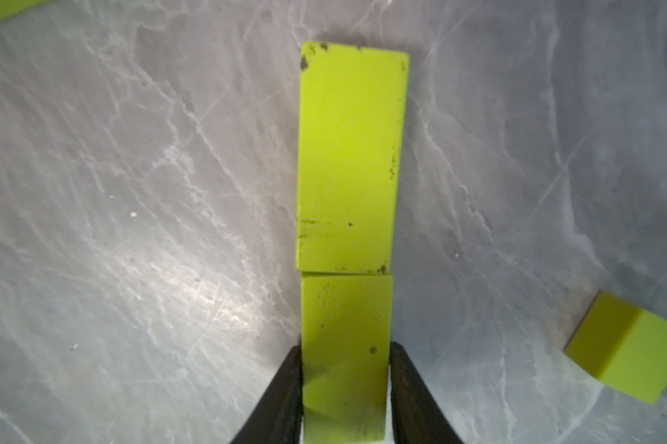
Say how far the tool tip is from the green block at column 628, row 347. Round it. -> 4 in
